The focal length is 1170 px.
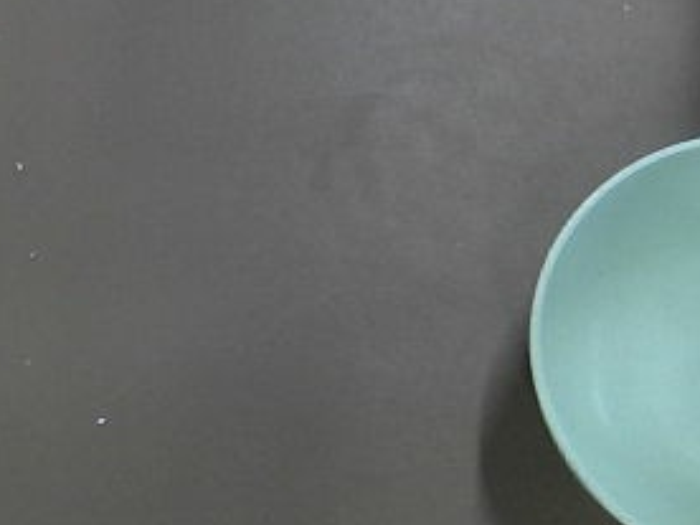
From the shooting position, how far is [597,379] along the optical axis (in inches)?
15.60

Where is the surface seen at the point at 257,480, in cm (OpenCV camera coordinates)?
(-3.2, 7.5, 40.2)

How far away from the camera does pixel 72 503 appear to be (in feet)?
1.303

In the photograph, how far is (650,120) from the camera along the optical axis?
44.1cm

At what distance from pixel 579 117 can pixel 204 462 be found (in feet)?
0.600

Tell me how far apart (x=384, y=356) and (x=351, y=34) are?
123 millimetres

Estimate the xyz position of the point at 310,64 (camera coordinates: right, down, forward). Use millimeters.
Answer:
(-15, -74, 444)

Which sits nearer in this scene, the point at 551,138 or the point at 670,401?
the point at 670,401

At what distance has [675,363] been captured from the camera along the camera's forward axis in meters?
0.406

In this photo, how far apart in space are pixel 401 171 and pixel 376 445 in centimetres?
10.0

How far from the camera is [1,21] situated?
1.462 feet

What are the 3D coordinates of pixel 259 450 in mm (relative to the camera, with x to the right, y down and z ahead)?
(-31, 65, 405)

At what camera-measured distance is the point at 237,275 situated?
421 millimetres

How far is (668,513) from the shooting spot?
376mm

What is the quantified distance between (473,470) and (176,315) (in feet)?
0.379

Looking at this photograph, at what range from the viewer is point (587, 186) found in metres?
0.434

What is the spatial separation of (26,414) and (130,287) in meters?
0.059

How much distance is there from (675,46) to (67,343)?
0.804 feet

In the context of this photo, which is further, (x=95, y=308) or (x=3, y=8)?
(x=3, y=8)

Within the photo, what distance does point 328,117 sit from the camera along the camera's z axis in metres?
0.438
